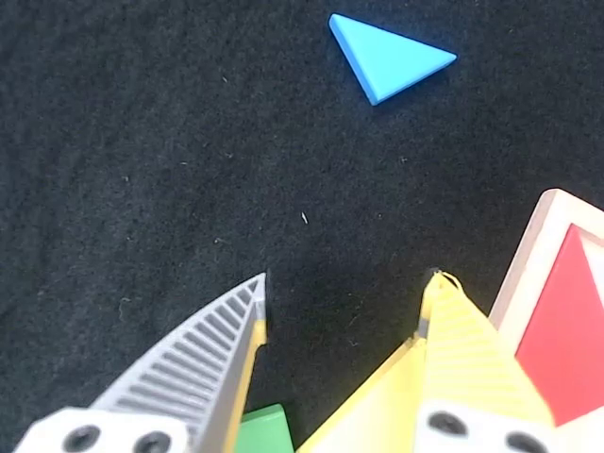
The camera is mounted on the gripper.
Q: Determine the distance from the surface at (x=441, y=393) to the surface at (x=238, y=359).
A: ~4.4 centimeters
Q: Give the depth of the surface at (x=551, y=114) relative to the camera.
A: ~16.5 centimeters
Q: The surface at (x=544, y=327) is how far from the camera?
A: ~15.3 centimeters
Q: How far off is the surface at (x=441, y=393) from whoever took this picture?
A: ~8.6 centimeters
